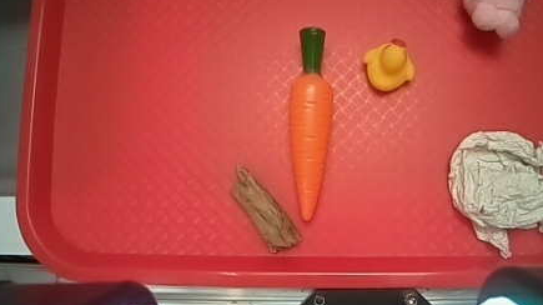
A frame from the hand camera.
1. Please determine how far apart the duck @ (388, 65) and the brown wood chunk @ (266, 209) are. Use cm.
~12.8 cm.
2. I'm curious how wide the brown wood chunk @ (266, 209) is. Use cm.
~2.1 cm.
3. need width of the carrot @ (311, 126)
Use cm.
~2.8 cm.
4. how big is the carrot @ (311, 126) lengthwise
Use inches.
~5.1 in.
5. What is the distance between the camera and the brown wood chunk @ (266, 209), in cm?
~28.1 cm.
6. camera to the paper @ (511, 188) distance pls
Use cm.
~26.0 cm.
